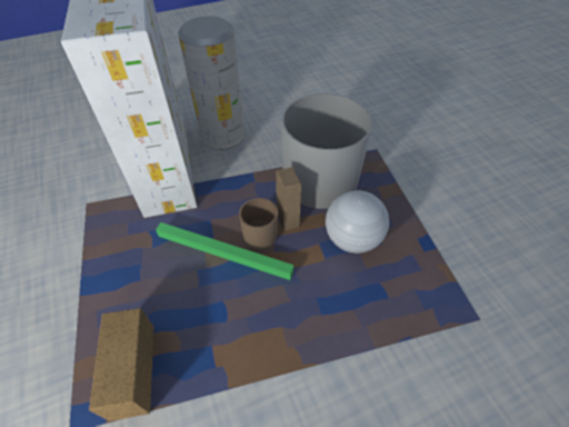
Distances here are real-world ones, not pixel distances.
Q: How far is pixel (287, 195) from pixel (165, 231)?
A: 4.9 inches
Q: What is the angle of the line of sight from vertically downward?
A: 38 degrees
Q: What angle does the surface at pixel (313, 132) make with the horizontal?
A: 89 degrees
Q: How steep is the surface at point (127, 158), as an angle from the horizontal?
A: 90 degrees
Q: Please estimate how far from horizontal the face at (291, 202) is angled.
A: 90 degrees
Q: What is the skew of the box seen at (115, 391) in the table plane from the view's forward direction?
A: 10 degrees
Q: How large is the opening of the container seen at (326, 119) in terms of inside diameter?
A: 3.2 inches
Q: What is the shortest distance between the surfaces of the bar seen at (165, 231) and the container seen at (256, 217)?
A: 0.4 inches
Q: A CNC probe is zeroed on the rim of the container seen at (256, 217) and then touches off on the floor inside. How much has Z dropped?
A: 1.2 inches
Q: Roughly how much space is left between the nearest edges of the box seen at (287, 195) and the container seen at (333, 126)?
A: 0.5 inches
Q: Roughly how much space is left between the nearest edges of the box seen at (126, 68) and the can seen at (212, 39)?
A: 0.7 inches
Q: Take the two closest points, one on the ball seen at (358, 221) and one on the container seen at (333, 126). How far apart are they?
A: 0.5 inches
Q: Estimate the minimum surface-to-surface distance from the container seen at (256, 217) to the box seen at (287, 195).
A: 0.2 inches
